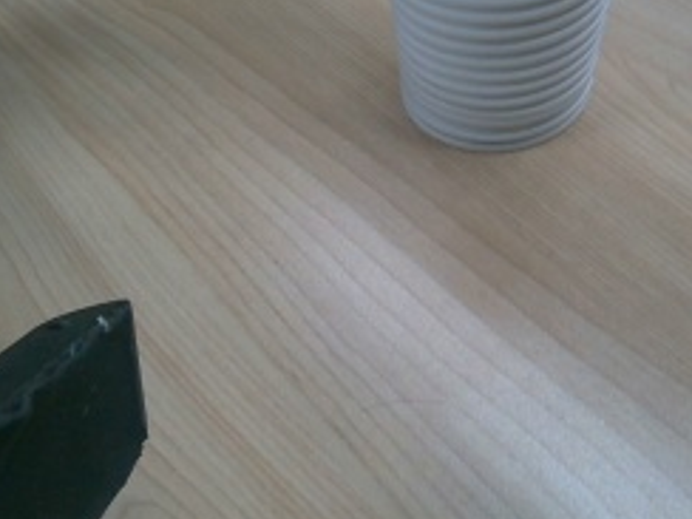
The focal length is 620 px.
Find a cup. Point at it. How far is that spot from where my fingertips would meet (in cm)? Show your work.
Where the fingertips would meet: pixel (435, 330), depth: about 11.2 cm
Cup: pixel (500, 4), depth: about 17.3 cm
Forward = object depth - fingertip depth = 17.3 - 11.2 = 6.1 cm
Right of the fingertips: about 2.3 cm
Down from the fingertips: about -8.7 cm
Distance = sqrt(forward^2 + right^2 + down^2) = sqrt(6.1^2 + 2.3^2 + (-8.7)^2) = 10.9 cm
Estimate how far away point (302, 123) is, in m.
0.244
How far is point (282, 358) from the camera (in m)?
0.190
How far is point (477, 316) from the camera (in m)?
0.189
